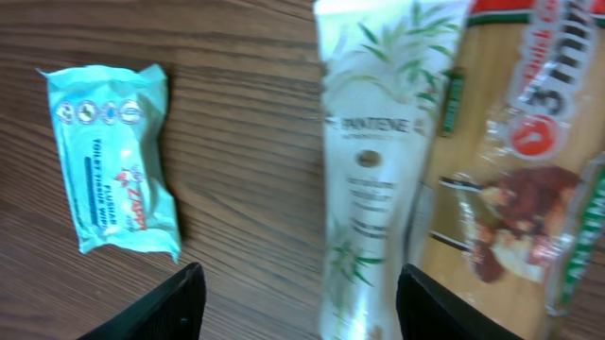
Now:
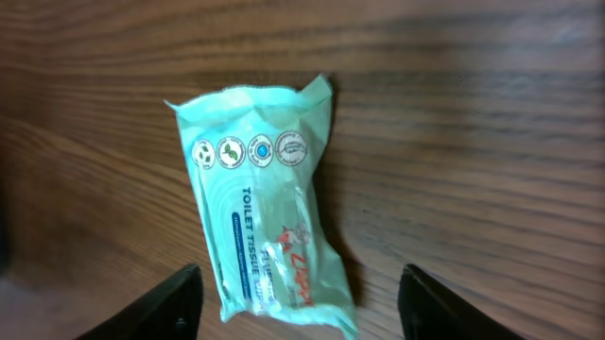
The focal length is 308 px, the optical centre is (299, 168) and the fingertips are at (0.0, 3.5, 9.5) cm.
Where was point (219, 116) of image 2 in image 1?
[83, 85]
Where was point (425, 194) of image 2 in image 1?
[230, 153]
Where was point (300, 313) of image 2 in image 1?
[135, 235]
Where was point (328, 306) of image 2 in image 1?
[157, 230]
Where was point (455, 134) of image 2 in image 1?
[246, 113]
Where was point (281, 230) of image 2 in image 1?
[120, 170]
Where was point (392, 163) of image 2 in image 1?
[209, 131]
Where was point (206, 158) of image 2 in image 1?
[68, 115]
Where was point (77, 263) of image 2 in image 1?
out of view
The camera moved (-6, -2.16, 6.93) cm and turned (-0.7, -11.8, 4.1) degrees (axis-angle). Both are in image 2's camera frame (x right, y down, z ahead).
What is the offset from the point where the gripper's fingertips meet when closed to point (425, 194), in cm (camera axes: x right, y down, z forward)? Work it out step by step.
In image 1: (230, 153)
Lens distortion: small
With the camera's turn undone = (230, 153) rotated by (0.7, 11.8, -4.1) degrees = (293, 152)
Shift in x = 293 − 425 = -132 px
Pixels from centre = 293 − 299 = -6 px
Depth = (focal length × move right − pixels from centre × move ahead) ÷ shift = (308 × (-6) − (-6) × 6.93) ÷ (-132) = (-1848 − (-41.58)) ÷ (-132) = -1806.42 ÷ (-132) = 13.7 cm
Right of the camera = (x − centre x) × depth ÷ focal length = (425 − 299) × 13.7 ÷ 308 = 5.6 cm
Down from the camera = (y − centre y) × depth ÷ focal length = (194 − 168) × 13.7 ÷ 308 = 1.2 cm
From the fingertips = (right, down, depth) − fingertips = (5.6, 1.2, 13.7) − (0.0, 3.5, 9.5) = (5.6, -2.3, 4.2) cm
Between the fingers? no
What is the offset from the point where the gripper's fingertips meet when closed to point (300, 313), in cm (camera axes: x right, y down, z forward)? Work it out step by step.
In image 1: (135, 235)
Lens distortion: small
With the camera's turn undone = (135, 235) rotated by (0.7, 11.8, -4.1) degrees = (214, 234)
Shift in x = 214 − 300 = -86 px
Pixels from centre = 214 − 299 = -85 px
Depth = (focal length × move right − pixels from centre × move ahead) ÷ shift = (308 × (-6) − (-85) × 6.93) ÷ (-86) = (-1848 − (-589.05)) ÷ (-86) = -1258.95 ÷ (-86) = 14.6 cm
Right of the camera = (x − centre x) × depth ÷ focal length = (300 − 299) × 14.6 ÷ 308 = 0.0 cm
Down from the camera = (y − centre y) × depth ÷ focal length = (313 − 168) × 14.6 ÷ 308 = 6.9 cm
From the fingertips = (right, down, depth) − fingertips = (0.0, 6.9, 14.6) − (0.0, 3.5, 9.5) = (0.0, 3.4, 5.1) cm
Between the fingers? no
